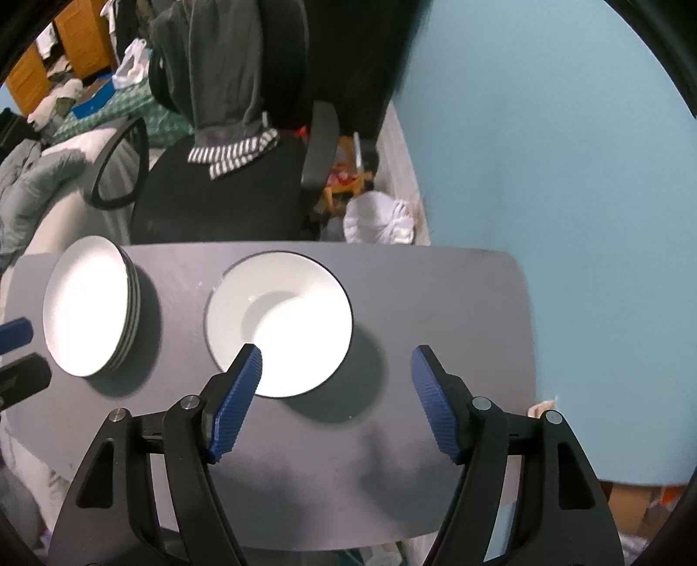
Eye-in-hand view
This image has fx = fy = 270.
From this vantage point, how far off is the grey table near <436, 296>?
29.9 centimetres
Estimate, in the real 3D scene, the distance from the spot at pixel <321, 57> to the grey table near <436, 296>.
80.4 centimetres
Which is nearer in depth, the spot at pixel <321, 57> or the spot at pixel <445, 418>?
The spot at pixel <445, 418>
